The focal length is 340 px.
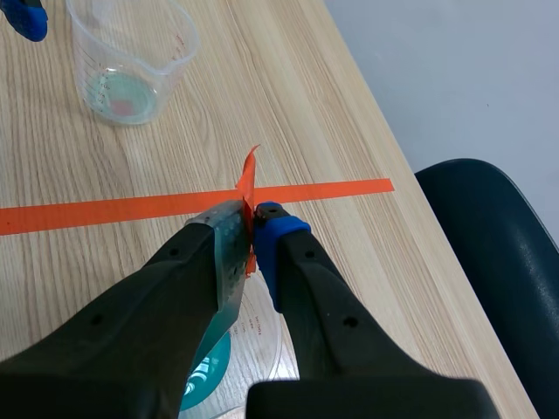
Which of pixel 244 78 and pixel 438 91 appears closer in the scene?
pixel 244 78

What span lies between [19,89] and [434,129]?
0.996 metres

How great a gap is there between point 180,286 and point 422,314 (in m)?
0.368

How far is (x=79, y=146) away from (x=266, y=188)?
0.560ft

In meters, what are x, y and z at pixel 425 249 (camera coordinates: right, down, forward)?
(0.182, 0.054, 0.441)

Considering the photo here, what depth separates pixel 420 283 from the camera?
0.407 metres

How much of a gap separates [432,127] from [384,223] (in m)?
0.708

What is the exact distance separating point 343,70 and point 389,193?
0.223 metres

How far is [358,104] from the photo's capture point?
0.519 meters

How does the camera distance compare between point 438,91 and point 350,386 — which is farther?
point 438,91

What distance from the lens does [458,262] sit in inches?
19.39

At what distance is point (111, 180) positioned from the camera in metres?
0.277

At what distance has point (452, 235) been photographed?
1.641ft

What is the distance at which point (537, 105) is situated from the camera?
885 mm

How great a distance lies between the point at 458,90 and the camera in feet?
2.948

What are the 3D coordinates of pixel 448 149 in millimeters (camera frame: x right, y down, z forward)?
(508, -180, 1054)

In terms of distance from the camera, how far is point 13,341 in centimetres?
20.2

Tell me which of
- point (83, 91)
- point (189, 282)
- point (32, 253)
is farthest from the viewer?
point (83, 91)

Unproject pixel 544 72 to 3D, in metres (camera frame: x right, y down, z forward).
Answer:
(0.632, -0.329, 0.820)

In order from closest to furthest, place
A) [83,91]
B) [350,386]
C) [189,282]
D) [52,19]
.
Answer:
[350,386] < [189,282] < [83,91] < [52,19]

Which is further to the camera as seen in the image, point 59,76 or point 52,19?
point 52,19

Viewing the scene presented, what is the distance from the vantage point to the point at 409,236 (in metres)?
0.435

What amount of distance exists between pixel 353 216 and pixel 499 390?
262 millimetres
